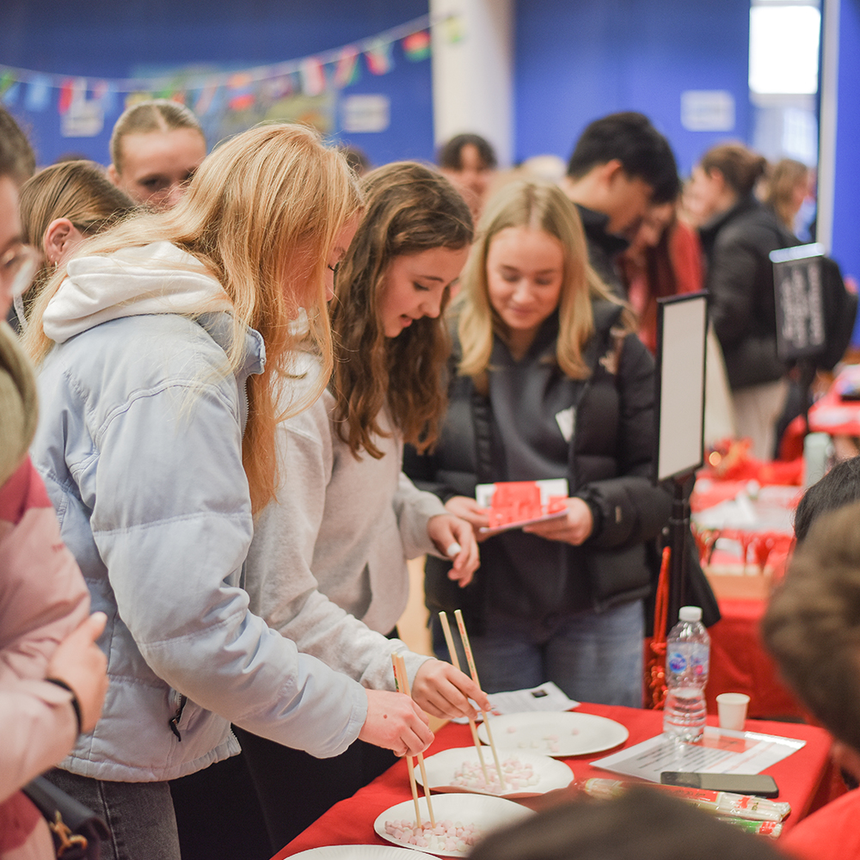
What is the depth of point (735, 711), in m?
1.876
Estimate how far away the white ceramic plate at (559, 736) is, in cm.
186.0
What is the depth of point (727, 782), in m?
1.597
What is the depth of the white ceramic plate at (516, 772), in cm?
168.8
